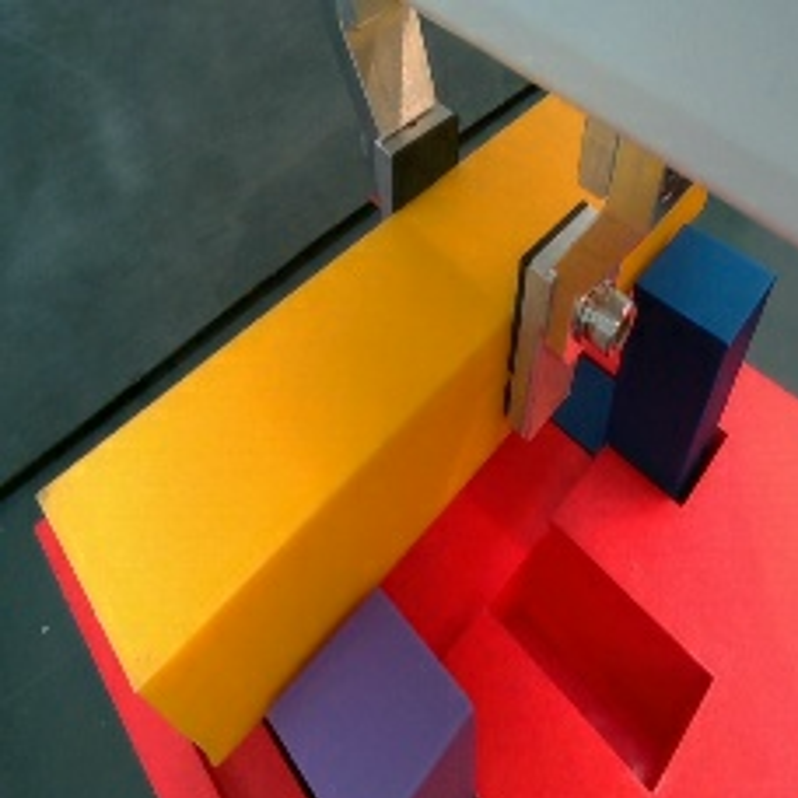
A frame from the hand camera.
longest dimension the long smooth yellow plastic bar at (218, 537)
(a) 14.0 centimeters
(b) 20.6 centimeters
(a)
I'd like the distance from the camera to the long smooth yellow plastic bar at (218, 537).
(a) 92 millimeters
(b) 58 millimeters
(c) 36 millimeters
(a)
